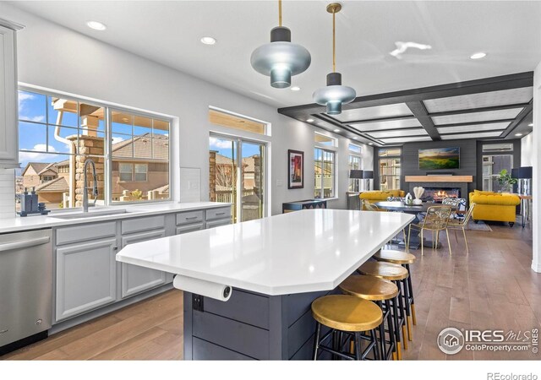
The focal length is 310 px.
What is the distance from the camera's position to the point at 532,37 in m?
3.20

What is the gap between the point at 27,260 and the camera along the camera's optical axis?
2293 millimetres

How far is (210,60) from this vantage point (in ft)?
12.6

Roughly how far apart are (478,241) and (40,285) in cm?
671

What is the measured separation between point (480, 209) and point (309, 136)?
15.0ft

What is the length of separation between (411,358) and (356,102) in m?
4.39

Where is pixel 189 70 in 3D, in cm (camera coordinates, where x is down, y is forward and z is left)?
(-160, 417, 108)

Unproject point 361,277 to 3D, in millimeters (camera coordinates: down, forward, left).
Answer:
(564, 2012, -586)

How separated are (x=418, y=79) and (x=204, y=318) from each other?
4.48 meters

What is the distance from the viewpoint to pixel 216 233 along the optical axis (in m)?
2.04

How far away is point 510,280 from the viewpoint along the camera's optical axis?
12.1 feet

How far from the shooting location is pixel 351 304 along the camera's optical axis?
163 cm

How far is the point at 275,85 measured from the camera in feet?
6.13

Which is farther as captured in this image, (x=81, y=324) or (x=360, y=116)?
(x=360, y=116)

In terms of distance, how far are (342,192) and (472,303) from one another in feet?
21.6

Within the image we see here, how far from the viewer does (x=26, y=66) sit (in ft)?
8.97

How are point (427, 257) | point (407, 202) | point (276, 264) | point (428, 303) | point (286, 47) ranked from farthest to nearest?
1. point (407, 202)
2. point (427, 257)
3. point (428, 303)
4. point (286, 47)
5. point (276, 264)

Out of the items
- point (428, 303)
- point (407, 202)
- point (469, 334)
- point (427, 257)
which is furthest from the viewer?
point (407, 202)

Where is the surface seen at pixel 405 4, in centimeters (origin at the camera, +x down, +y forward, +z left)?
(-158, 266, -115)

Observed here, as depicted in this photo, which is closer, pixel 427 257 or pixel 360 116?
pixel 427 257

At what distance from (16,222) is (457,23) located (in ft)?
13.6

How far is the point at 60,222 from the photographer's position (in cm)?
247

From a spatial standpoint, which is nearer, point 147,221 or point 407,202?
point 147,221
